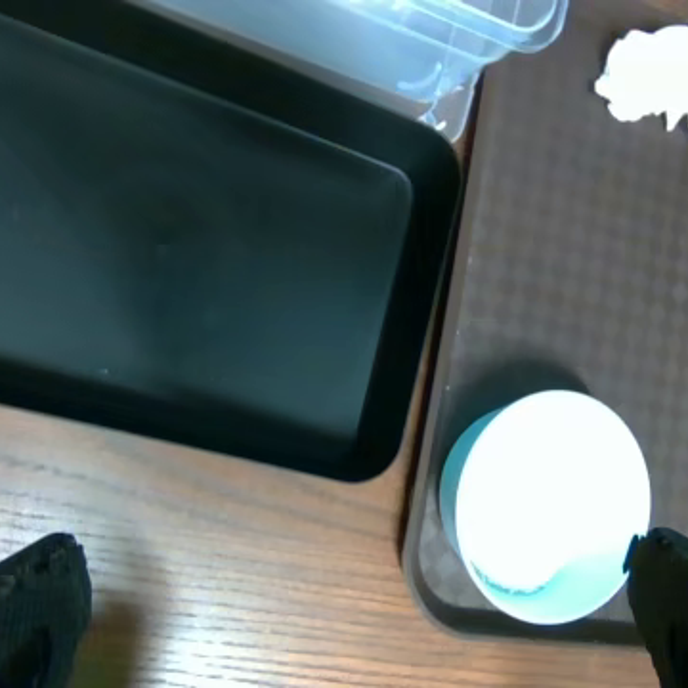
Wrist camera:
### Measured horizontally, which side edge of the photo is a shorter distance from the white tissue: right or left?
Right

### Relative to the gripper, which way, right or left in the camera view, is the white tissue's sideways misalignment?
Right

